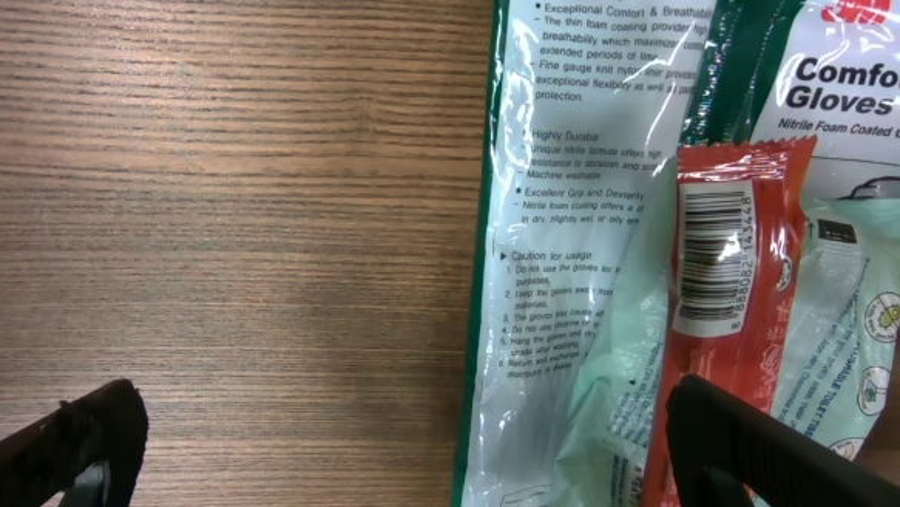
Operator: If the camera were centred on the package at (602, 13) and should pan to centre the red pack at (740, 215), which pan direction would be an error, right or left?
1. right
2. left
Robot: 2
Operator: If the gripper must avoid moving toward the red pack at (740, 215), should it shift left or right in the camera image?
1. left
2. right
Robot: 1
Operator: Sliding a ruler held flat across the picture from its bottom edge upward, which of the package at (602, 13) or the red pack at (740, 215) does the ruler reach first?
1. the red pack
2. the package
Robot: 1
